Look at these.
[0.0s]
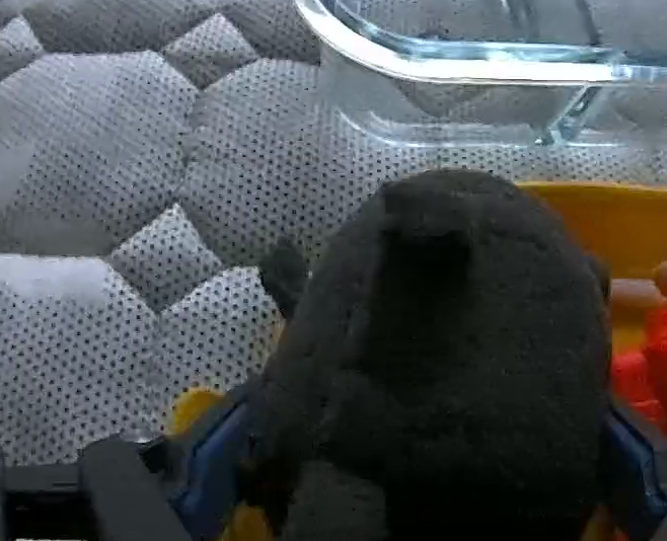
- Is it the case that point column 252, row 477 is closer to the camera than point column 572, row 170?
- Yes.
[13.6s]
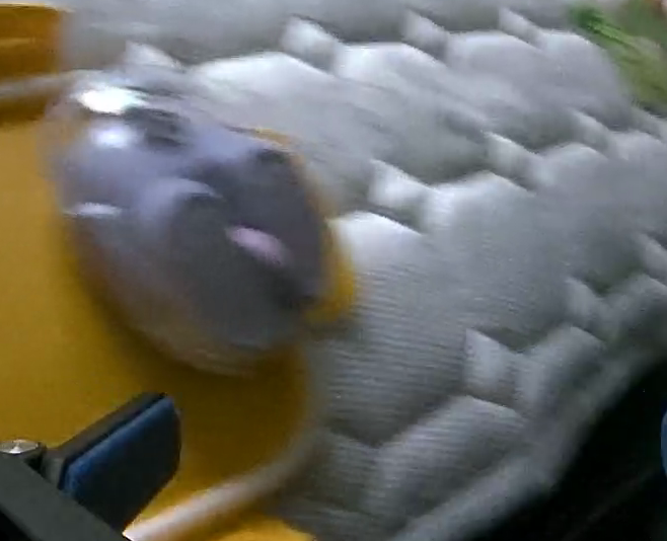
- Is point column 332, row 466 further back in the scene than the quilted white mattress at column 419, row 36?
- No.
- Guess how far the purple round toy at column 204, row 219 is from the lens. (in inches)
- Roughly 7.3 in.
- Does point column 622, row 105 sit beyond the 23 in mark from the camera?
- No.
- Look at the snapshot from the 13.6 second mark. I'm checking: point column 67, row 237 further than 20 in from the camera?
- No.
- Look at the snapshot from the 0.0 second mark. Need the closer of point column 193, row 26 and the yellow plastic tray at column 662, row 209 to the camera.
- It looks like the yellow plastic tray at column 662, row 209 is nearer.
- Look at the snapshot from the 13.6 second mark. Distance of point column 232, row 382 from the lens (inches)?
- That's 8.2 in.
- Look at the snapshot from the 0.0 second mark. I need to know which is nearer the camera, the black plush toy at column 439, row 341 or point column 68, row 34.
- The black plush toy at column 439, row 341 is the nearer one.
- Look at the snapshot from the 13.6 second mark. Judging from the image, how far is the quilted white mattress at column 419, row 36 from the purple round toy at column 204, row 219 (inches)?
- Looks like 7.4 in.
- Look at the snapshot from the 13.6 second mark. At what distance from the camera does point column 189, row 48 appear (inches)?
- 10.3 in or so.
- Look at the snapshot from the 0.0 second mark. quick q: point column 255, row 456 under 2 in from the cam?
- No.
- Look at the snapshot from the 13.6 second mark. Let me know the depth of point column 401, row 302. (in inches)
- Estimated at 10.0 in.
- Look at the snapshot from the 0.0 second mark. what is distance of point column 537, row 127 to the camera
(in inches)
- Approximately 8.7 in.
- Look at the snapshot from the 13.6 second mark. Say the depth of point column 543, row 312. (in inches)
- Its depth is about 11.5 in.
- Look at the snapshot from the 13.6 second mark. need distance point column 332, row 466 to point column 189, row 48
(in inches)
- Estimated: 6.0 in.
